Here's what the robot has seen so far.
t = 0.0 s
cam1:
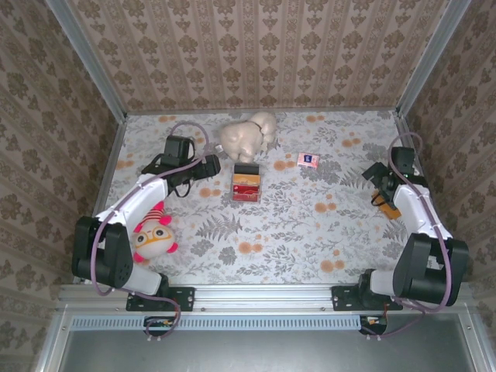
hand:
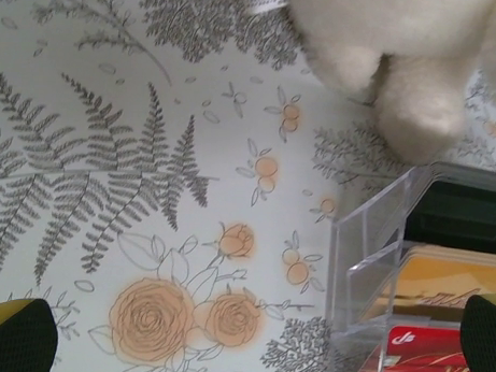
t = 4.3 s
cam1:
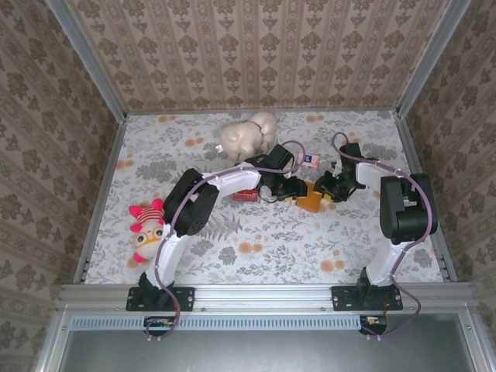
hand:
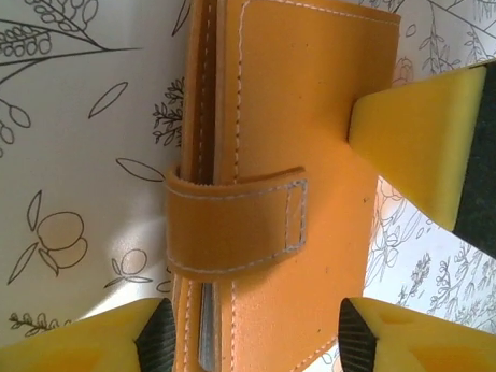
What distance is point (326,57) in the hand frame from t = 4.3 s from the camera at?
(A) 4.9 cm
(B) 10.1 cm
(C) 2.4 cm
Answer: (B)
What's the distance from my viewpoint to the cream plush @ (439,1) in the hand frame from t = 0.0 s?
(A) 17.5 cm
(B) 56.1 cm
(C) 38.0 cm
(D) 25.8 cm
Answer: (A)
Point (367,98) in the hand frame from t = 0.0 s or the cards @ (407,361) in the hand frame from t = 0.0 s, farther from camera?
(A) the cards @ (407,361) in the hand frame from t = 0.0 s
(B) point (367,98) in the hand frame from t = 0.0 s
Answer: (B)
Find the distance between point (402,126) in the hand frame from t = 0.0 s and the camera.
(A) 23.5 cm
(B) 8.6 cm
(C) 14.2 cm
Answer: (A)
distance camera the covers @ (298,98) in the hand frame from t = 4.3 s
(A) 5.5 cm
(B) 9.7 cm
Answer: (B)
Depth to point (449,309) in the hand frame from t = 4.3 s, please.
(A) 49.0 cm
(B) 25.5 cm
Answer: (B)
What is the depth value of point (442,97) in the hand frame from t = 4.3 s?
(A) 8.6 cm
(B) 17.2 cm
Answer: (A)
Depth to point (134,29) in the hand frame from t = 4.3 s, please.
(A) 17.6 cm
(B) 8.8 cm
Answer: (B)
